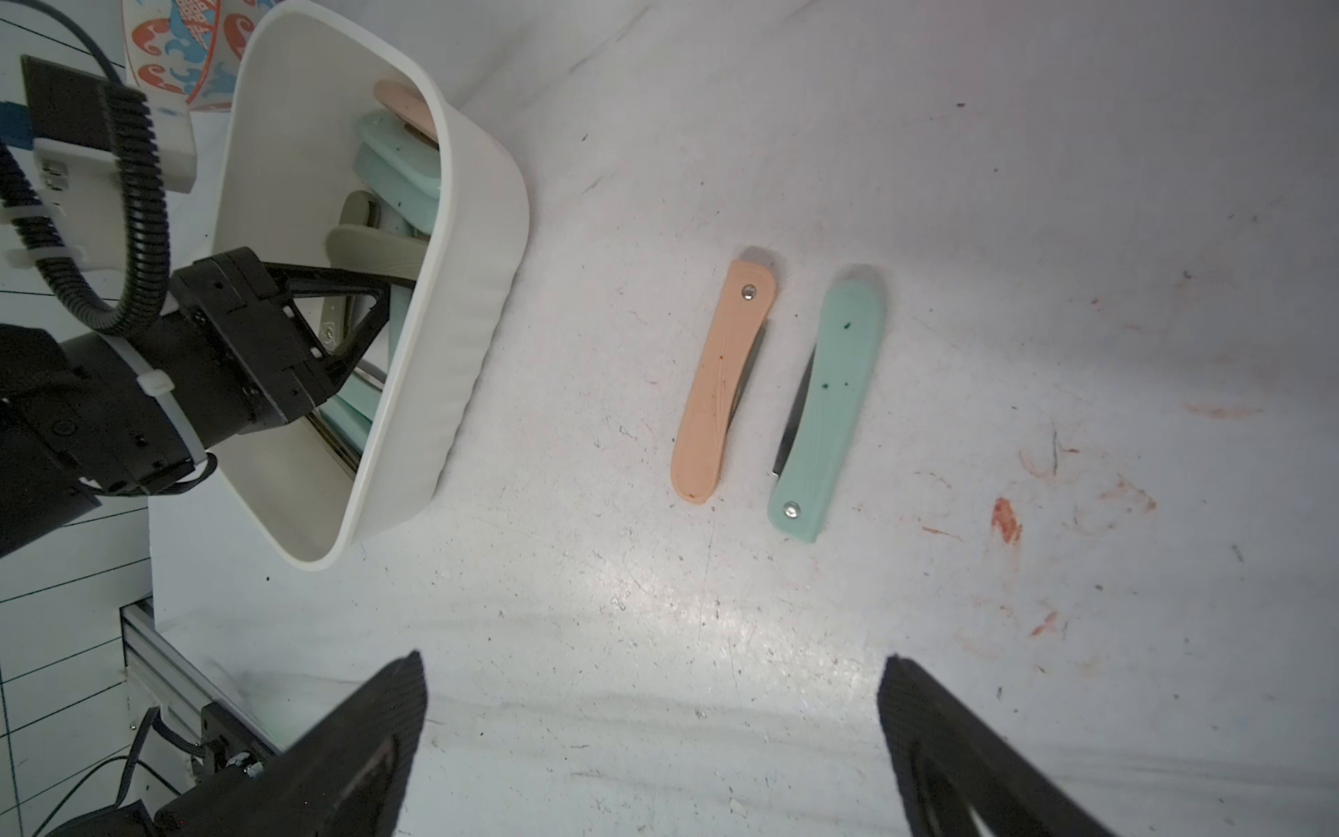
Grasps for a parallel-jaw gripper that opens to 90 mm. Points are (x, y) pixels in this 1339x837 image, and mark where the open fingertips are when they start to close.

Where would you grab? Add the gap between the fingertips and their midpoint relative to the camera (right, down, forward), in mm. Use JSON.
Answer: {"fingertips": [[683, 387], [751, 419]], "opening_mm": 34, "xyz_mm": [29, -6, 207]}

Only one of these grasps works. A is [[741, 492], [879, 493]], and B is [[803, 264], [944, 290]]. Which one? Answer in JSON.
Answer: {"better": "A", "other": "slips"}

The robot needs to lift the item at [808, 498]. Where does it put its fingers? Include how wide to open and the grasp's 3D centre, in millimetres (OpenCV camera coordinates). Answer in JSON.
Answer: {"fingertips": [[771, 374], [900, 414]], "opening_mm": 50, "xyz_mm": [72, -9, 186]}

